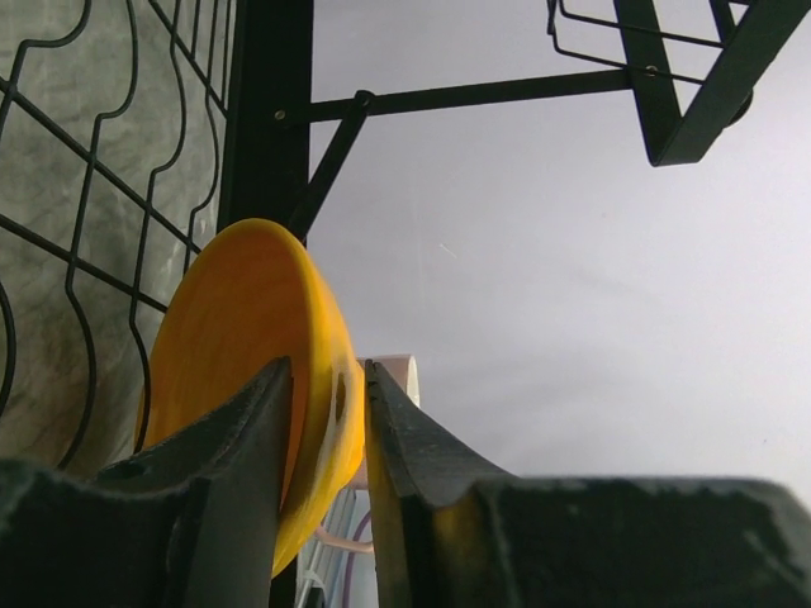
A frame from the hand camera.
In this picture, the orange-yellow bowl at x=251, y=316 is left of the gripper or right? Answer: Left, as far as I can tell.
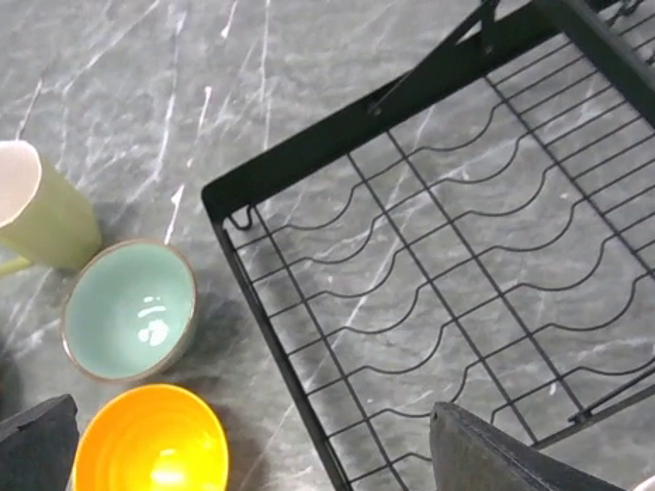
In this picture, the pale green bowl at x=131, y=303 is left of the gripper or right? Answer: Left, as far as I can tell.
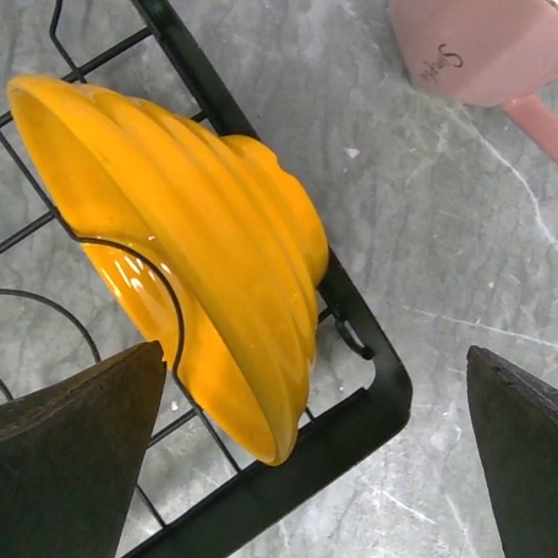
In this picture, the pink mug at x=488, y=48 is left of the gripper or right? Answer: Right, as far as I can tell.
